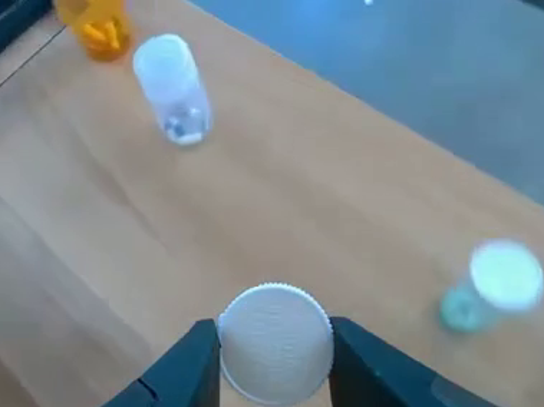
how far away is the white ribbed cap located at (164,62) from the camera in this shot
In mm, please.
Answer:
Maybe 243 mm.
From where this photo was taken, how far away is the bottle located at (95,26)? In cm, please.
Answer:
30.3 cm, roughly.
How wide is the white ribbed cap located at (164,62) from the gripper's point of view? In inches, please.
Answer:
Probably around 1.2 in.
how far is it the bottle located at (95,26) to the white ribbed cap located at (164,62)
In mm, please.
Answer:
Roughly 95 mm in a straight line.
